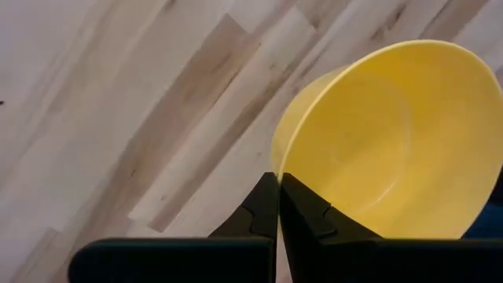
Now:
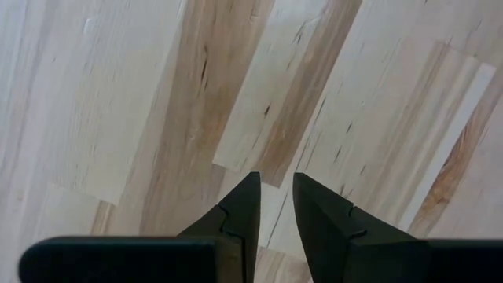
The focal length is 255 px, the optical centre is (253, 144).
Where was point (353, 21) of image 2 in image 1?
[216, 165]
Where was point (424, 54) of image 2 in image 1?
[247, 185]
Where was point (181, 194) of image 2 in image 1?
[104, 229]
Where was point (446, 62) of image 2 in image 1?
hidden
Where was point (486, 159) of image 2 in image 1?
hidden
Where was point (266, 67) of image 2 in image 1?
[167, 177]
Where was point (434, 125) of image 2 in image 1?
hidden
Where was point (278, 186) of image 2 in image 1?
[161, 232]
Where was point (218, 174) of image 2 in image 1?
[128, 222]
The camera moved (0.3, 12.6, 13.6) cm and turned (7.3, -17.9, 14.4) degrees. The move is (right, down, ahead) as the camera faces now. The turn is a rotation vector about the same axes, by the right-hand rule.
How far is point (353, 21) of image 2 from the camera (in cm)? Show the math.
Same point in image 1: (216, 165)
Lens distortion: small
Without the rotation = (216, 165) rotated by (-7.3, 17.9, -14.4) degrees = (306, 197)
Parallax in y = 197 − 21 = 176 px
Pixels from centre = 197 − 144 = 53 px
Depth = (focal length × move down − pixels from centre × move ahead) ÷ parallax = (255 × 12.6 − 53 × 13.6) ÷ 176 = (3213 − 720.8) ÷ 176 = 2492.2 ÷ 176 = 14.2 cm
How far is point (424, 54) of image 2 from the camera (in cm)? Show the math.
Same point in image 1: (247, 185)
Lens distortion: small
Without the rotation = (247, 185) rotated by (-7.3, 17.9, -14.4) degrees = (345, 212)
Parallax in y = 212 − 54 = 158 px
Pixels from centre = 212 − 144 = 68 px
Depth = (focal length × move down − pixels from centre × move ahead) ÷ parallax = (255 × 12.6 − 68 × 13.6) ÷ 158 = (3213 − 924.8) ÷ 158 = 2288.2 ÷ 158 = 14.5 cm
